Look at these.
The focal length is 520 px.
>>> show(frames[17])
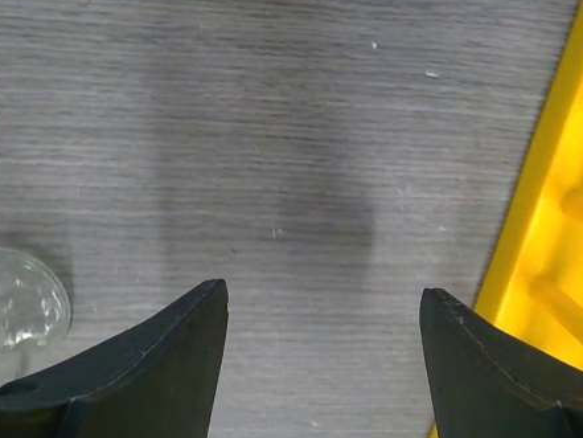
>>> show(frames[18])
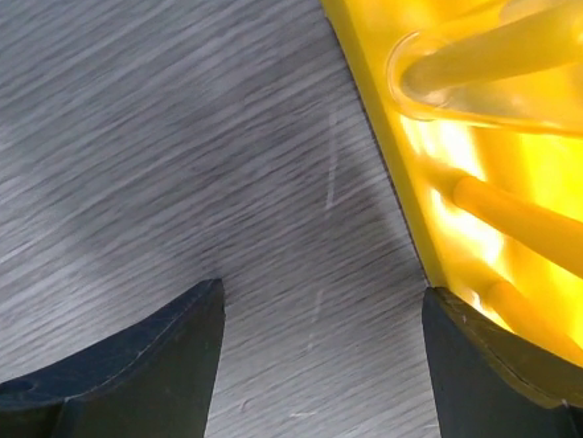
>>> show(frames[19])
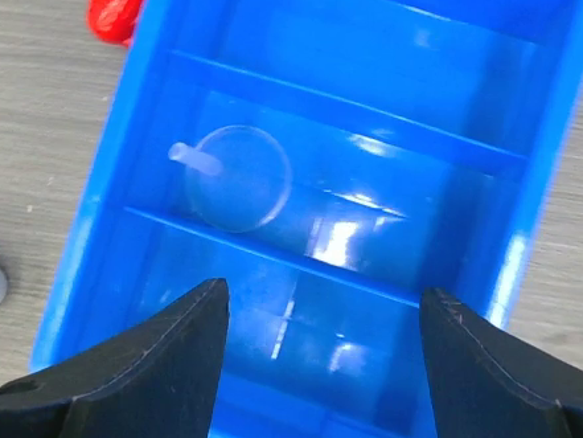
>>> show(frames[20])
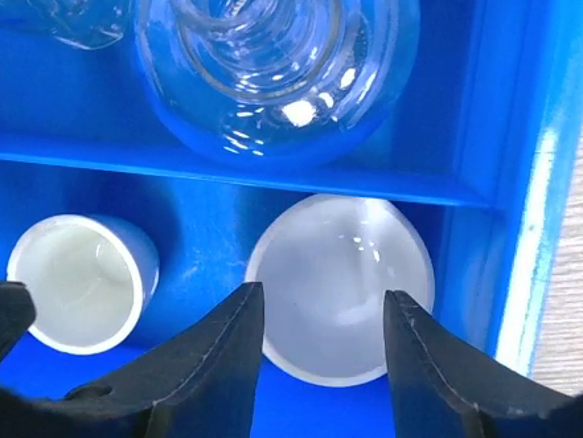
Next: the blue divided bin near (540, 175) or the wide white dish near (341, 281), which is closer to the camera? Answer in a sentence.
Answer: Between the blue divided bin near (540, 175) and the wide white dish near (341, 281), the one closer to the camera is the blue divided bin.
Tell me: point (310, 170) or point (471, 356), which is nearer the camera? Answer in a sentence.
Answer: Looking at point (310, 170) and point (471, 356), what sits nearer the lens is point (471, 356).
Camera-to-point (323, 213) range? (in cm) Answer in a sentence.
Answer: Point (323, 213) lies at roughly 17.3 cm from the camera.
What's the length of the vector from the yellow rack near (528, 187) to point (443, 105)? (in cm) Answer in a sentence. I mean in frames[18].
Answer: Taking depth into account, the yellow rack near (528, 187) and point (443, 105) are 3.3 cm apart.
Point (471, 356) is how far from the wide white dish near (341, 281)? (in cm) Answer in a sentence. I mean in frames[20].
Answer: The Euclidean distance from the wide white dish near (341, 281) to point (471, 356) measures 9.1 cm.
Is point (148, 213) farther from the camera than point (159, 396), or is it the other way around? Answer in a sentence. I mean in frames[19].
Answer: Of the two, point (148, 213) and point (159, 396), the farther is point (148, 213).
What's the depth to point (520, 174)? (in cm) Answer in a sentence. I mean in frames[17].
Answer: The depth of point (520, 174) is 18.1 cm.
